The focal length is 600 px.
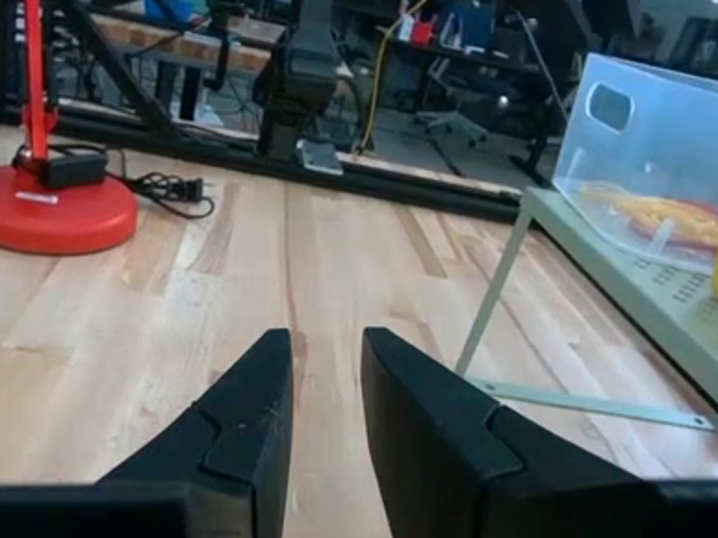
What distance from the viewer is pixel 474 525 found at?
0.214 ft

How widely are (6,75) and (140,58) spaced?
1.090 metres

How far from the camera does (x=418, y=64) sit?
14.341ft

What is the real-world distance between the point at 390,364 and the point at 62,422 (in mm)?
286

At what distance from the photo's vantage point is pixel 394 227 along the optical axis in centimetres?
71.4

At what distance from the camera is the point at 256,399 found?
0.248 feet

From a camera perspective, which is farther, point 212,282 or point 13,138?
point 13,138

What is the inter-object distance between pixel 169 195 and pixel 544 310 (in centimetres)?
39.4

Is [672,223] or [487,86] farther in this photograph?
[487,86]

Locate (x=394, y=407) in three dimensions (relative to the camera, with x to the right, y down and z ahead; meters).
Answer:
(0.005, 0.020, 0.089)

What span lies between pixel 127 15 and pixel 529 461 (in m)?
1.955

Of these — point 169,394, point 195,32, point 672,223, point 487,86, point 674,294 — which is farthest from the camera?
point 487,86

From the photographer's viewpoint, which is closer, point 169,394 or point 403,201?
point 169,394

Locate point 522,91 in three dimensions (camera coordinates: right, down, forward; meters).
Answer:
(1.154, -1.272, 4.478)

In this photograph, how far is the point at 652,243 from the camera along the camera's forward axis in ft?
1.092

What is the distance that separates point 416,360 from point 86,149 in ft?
2.142

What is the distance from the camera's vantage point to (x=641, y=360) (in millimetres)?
575

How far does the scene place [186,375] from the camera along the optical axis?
0.379 meters

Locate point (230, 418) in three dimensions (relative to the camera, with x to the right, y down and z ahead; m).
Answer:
(-0.015, 0.018, 0.071)

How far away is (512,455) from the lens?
0.066m

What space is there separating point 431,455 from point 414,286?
512 millimetres

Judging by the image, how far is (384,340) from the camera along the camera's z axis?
3.99 inches

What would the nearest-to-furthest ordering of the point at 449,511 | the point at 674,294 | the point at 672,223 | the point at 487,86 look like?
1. the point at 449,511
2. the point at 674,294
3. the point at 672,223
4. the point at 487,86
